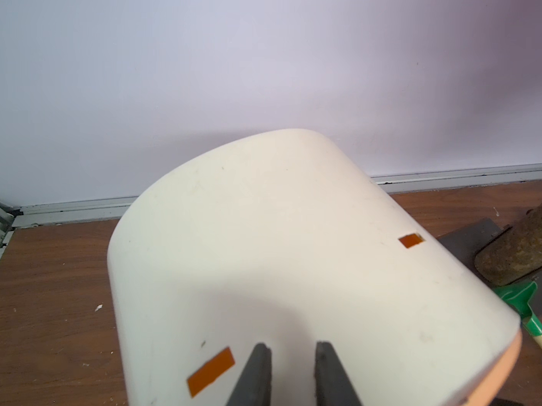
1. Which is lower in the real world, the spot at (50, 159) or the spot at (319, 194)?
the spot at (50, 159)
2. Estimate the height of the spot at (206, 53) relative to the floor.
219 millimeters
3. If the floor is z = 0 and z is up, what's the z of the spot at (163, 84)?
187 millimeters
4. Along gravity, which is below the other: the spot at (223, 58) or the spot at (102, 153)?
the spot at (102, 153)
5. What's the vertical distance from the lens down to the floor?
362 millimeters
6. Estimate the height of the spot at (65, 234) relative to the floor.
0 millimeters
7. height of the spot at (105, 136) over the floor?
121 millimeters
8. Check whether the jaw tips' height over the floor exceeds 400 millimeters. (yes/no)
no
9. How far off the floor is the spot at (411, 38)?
229 millimeters
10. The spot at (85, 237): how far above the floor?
0 millimeters
